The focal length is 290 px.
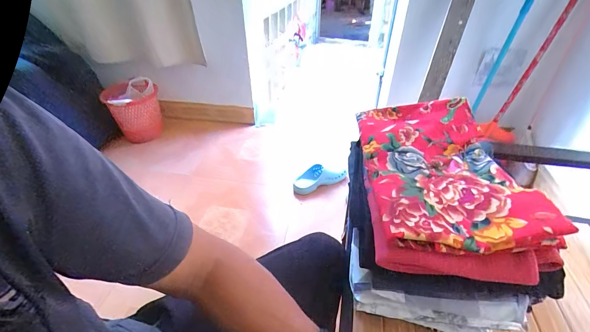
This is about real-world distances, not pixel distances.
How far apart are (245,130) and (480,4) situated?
121.4 centimetres

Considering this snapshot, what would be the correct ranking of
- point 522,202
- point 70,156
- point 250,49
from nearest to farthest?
point 70,156
point 522,202
point 250,49

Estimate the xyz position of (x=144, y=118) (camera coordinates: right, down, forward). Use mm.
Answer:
(-831, -262, 1582)

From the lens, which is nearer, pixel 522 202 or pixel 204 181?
pixel 522 202

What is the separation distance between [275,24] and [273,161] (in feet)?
2.781

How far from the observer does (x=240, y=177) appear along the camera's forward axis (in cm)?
131.9

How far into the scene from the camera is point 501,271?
1.049 feet

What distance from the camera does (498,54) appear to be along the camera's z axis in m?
1.254

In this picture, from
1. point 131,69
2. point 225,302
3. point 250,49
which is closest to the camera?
point 225,302

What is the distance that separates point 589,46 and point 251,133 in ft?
4.891

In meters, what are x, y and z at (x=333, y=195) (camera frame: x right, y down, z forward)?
(0.166, 0.130, 1.244)

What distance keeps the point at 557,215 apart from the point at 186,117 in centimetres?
172.8

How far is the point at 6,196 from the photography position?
0.177 meters

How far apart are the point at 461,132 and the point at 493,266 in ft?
0.858

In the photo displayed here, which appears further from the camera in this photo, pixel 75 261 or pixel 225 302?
pixel 225 302

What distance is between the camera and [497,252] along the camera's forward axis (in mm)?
320

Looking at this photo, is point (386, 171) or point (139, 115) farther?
point (139, 115)

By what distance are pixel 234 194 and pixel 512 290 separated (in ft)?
3.421

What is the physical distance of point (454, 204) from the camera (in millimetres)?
375

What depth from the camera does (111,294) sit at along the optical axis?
1.235 ft

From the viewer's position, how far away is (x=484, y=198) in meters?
0.370

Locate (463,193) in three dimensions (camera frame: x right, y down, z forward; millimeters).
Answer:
(228, 37, 388)

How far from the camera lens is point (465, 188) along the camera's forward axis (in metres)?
0.394
